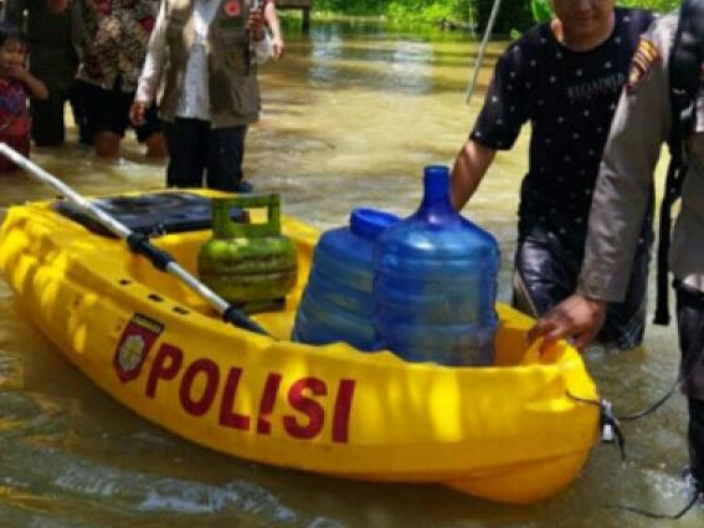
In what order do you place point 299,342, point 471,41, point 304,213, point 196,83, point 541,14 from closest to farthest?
1. point 299,342
2. point 196,83
3. point 304,213
4. point 541,14
5. point 471,41

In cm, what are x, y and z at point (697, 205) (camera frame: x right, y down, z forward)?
(92, -16, 340)

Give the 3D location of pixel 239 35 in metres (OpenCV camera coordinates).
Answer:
(-0.57, -1.14, 6.40)

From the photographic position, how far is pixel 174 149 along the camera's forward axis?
6.53 m

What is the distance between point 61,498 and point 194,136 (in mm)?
2933

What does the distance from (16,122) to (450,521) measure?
17.8 ft

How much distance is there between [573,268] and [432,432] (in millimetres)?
1199

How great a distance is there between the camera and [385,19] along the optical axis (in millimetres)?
28530

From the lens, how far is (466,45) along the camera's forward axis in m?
22.0

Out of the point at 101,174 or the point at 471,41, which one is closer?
the point at 101,174

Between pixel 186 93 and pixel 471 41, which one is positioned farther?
pixel 471 41

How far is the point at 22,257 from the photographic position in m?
5.30

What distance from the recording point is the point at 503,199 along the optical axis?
8602 millimetres

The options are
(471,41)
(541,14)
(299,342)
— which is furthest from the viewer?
(471,41)

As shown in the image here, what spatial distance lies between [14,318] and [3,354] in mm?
467

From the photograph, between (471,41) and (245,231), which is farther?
(471,41)

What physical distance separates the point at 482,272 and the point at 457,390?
1.31ft

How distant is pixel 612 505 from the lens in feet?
13.0

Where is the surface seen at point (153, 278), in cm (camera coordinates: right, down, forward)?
(-77, 6, 505)

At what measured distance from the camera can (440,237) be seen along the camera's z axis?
12.3 feet

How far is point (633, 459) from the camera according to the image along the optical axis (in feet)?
14.2

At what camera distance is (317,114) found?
39.6 feet

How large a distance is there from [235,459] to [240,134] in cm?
279
